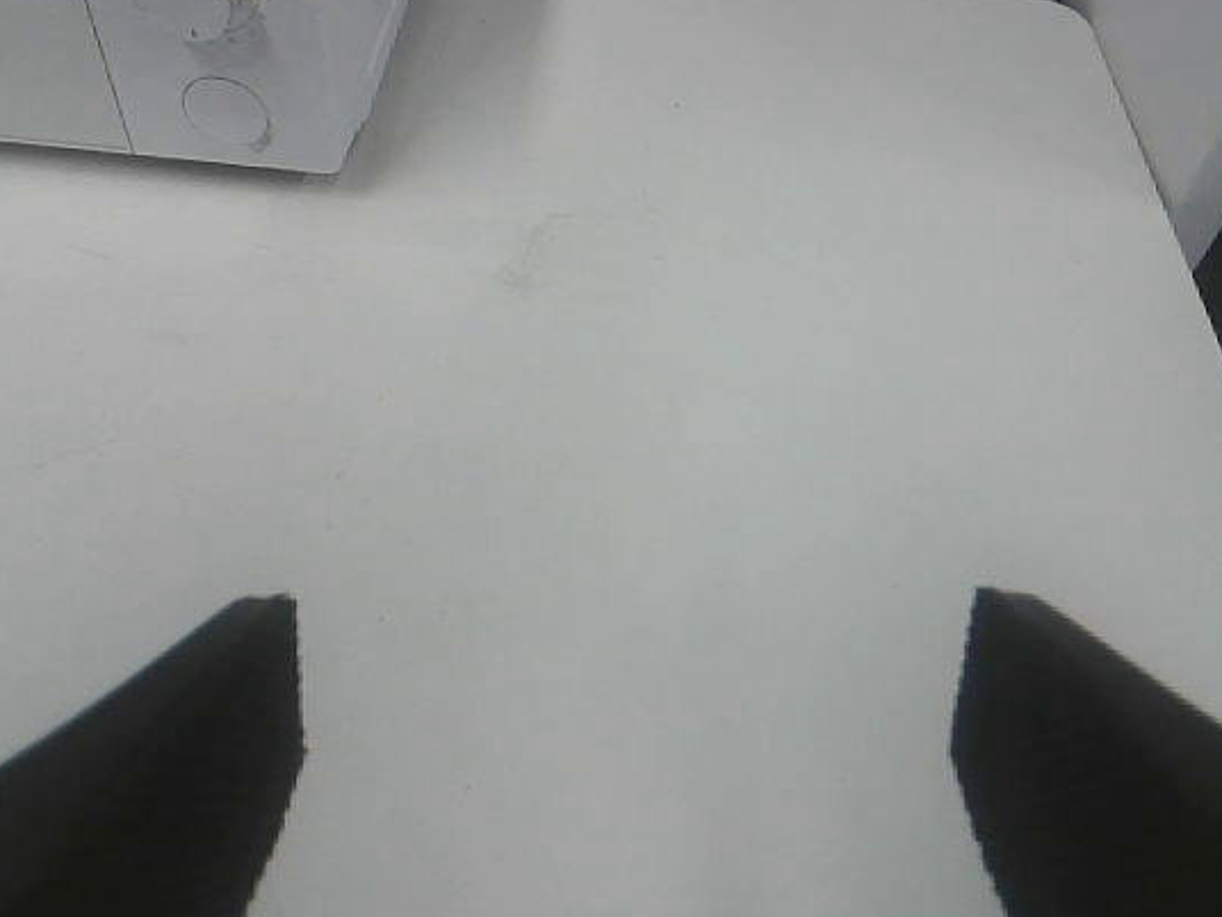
> Grasp planning: width of the round button at <224, 110>?
About 3.3 centimeters.
> please estimate depth for the round button at <224, 110>
About 47.6 centimeters.
> What's the depth to the microwave?
About 42.7 centimeters.
